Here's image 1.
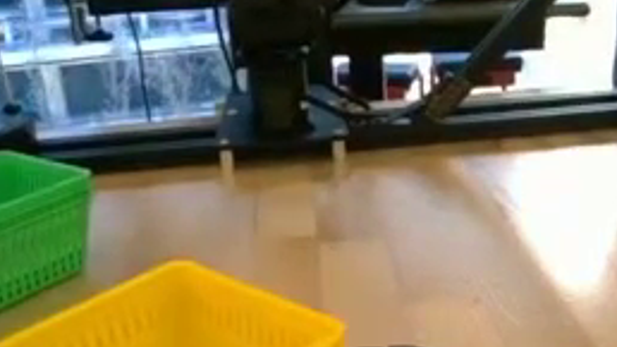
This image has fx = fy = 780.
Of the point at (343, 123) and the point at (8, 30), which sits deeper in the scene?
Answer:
point at (8, 30)
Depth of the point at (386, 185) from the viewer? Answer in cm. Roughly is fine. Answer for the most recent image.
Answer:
68
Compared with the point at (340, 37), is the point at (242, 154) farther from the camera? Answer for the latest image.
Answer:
Nope.
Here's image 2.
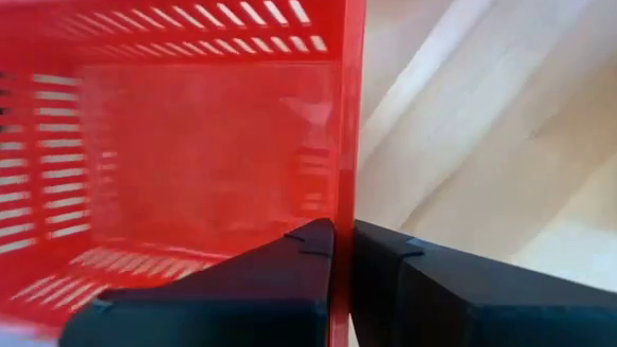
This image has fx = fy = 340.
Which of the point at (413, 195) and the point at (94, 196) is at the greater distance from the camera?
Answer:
point at (94, 196)
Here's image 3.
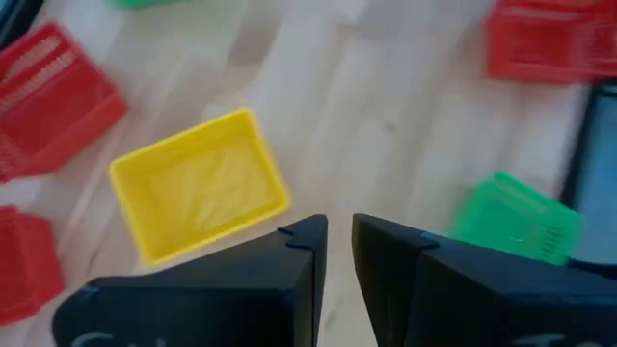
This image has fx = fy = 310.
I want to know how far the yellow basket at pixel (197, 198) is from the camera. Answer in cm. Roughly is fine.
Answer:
38
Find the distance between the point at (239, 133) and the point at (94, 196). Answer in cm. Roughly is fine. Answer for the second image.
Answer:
9
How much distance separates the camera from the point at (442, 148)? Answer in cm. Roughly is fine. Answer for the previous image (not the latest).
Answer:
16
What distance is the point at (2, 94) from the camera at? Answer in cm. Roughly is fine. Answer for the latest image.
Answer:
36
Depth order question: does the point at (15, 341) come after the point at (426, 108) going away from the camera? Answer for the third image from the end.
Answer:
Nope.
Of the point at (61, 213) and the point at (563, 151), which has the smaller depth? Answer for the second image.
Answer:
point at (563, 151)
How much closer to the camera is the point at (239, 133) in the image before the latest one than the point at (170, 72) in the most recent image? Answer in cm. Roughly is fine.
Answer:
23
